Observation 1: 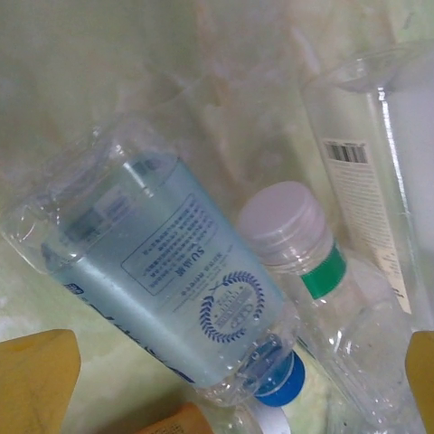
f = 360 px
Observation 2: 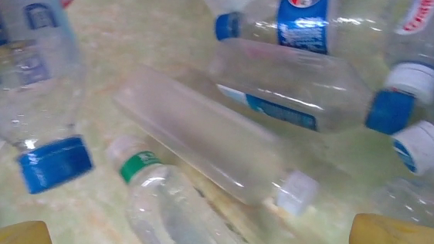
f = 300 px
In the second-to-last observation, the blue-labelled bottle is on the left.
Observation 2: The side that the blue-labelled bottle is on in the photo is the left.
